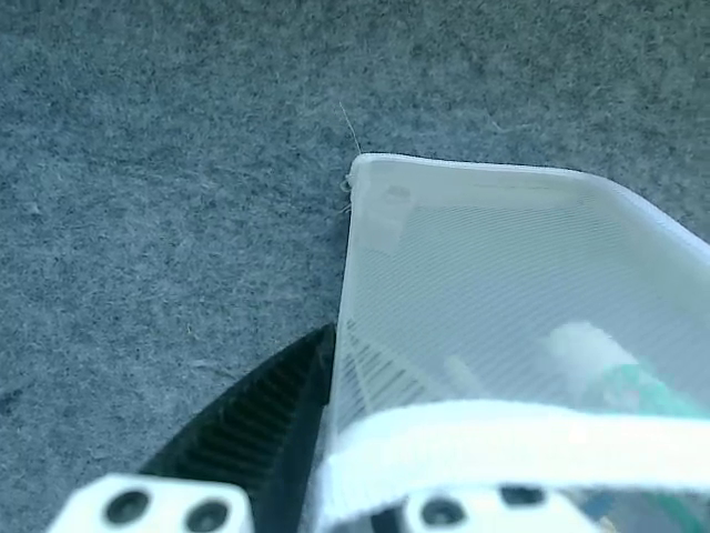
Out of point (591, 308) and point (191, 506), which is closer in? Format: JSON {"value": "point (191, 506)"}
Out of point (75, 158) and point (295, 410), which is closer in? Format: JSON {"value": "point (295, 410)"}
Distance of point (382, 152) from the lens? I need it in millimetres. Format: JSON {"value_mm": 245}
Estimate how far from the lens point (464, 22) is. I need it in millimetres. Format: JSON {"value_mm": 240}
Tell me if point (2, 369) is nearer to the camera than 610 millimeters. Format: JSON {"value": true}
